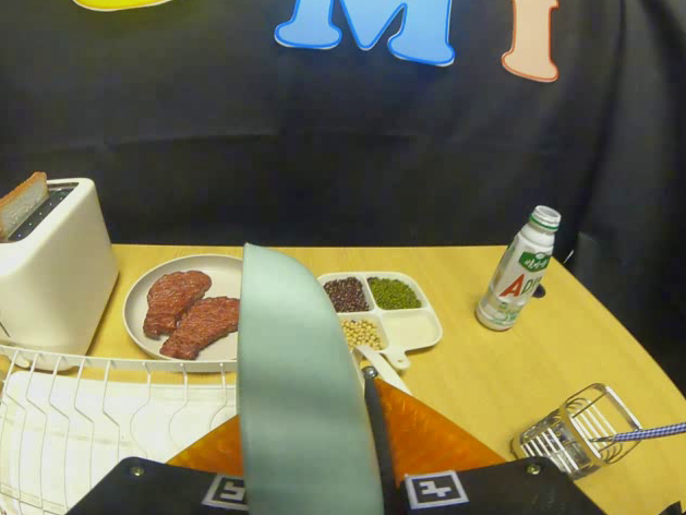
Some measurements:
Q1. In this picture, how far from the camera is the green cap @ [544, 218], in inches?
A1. 15.2 in

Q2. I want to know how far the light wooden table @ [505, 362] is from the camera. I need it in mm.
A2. 425 mm

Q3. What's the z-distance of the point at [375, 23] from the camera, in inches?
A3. 19.7 in

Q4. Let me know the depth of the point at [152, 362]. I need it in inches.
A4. 10.5 in

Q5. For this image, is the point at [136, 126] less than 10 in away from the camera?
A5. no

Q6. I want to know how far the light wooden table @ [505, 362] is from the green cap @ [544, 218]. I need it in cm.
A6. 22.1 cm

